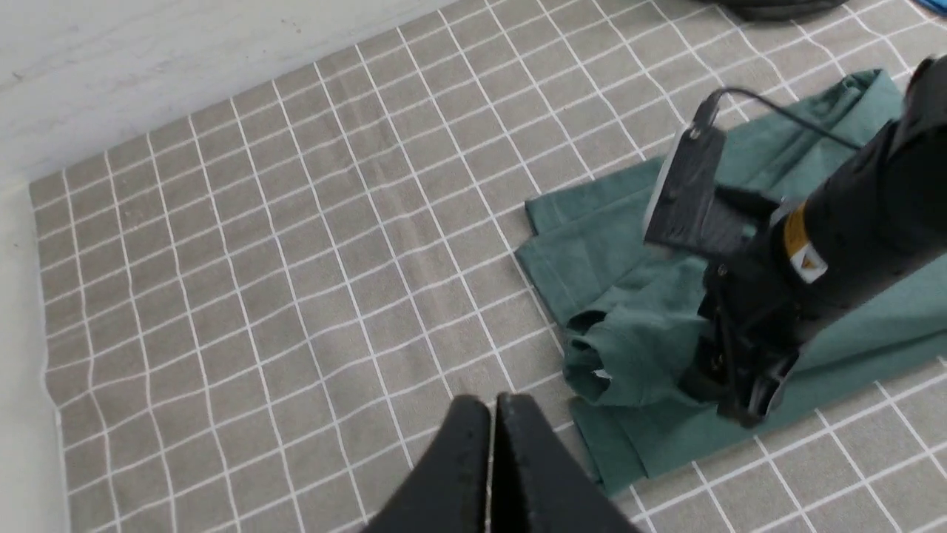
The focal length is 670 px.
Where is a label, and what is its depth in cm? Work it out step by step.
Pixel: (807, 261)
Opposite edges: (790, 214), (815, 281)
Size in pixels = √((815 - 790)² + (281 - 214)²) = 72 px
Physical size ≈ 3.4 cm
Depth = focal length × physical size / size in pixels = 670 × 3.4 / 72 = 31.6 cm
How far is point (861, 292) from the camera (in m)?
0.31
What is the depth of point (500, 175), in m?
0.61
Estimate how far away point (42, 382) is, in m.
0.60
